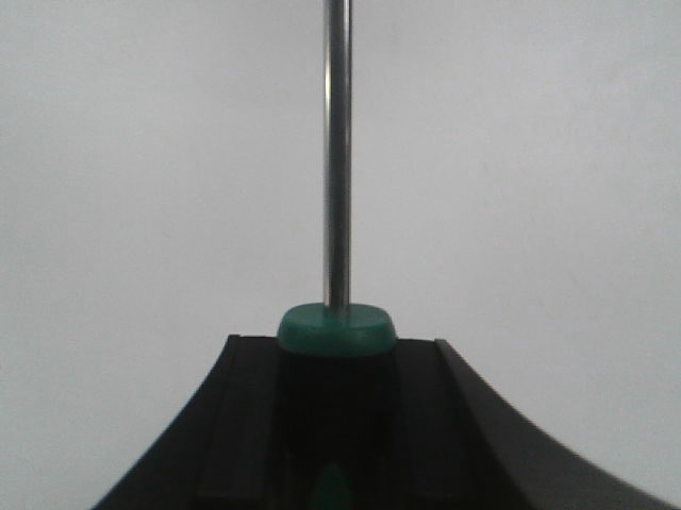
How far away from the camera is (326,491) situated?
9.3 cm

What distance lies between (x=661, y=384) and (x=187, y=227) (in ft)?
0.779

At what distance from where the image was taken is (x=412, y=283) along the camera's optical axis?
0.257 meters

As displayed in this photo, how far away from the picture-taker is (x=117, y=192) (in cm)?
26.4

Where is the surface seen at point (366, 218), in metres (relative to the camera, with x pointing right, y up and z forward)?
(0.013, 0.009, 0.261)

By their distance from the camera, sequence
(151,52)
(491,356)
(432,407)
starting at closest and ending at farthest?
1. (432,407)
2. (491,356)
3. (151,52)

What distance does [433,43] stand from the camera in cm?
27.3

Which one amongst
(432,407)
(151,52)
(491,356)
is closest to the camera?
(432,407)

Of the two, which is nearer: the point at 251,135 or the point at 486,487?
the point at 486,487

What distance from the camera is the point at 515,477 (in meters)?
0.063

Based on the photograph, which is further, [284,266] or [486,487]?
[284,266]

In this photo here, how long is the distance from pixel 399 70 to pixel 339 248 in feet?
0.610

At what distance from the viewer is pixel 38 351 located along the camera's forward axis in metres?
0.253

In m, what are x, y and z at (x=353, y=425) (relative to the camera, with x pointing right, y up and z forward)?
(0.002, -0.034, 0.096)

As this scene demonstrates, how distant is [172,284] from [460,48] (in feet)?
0.614

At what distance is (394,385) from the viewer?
0.098 meters

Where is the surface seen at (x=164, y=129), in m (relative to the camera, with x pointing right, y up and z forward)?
(-0.089, 0.055, 0.268)

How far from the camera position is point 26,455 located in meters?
0.247

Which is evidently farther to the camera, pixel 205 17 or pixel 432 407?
pixel 205 17

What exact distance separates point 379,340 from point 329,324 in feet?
0.034

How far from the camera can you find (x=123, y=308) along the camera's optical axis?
256 millimetres

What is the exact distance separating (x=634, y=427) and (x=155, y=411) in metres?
0.223

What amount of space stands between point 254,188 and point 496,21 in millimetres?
151
